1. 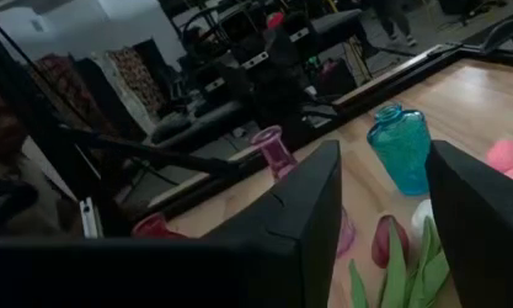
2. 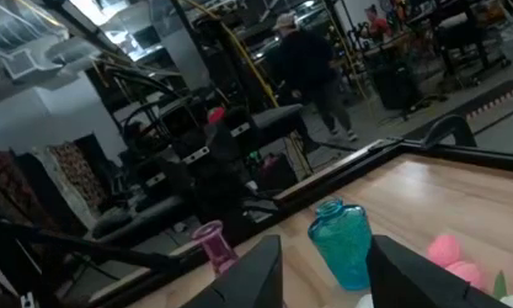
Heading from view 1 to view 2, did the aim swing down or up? up
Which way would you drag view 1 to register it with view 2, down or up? down
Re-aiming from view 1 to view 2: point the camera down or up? up
